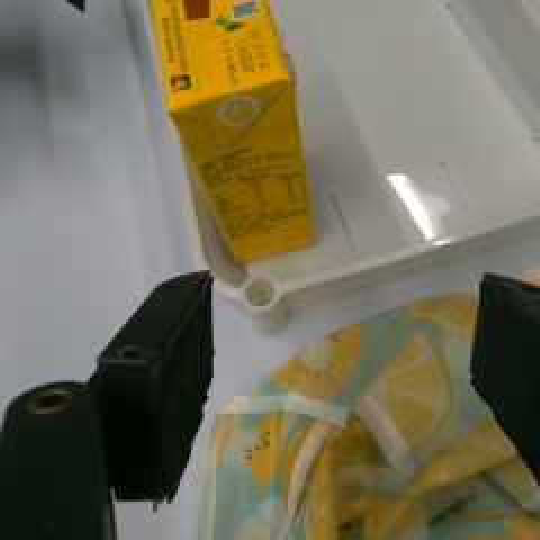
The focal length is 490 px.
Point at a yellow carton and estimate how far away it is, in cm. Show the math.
Position in the image: (226, 73)
Endpoints: (181, 134), (296, 114)
Size in pixels = √((296 − 181)² + (134 − 114)²) = 117 px
Actual size ≈ 3.9 cm
Distance = focal length × actual size ÷ size in pixels = 490 × 3.9 ÷ 117 = 16.3 cm
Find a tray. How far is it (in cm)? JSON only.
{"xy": [471, 147], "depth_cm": 26.6}
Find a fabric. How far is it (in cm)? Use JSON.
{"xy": [361, 451], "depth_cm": 16.4}
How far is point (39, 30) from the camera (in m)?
0.339
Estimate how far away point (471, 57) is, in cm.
29.4
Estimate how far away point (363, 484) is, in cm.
16.7
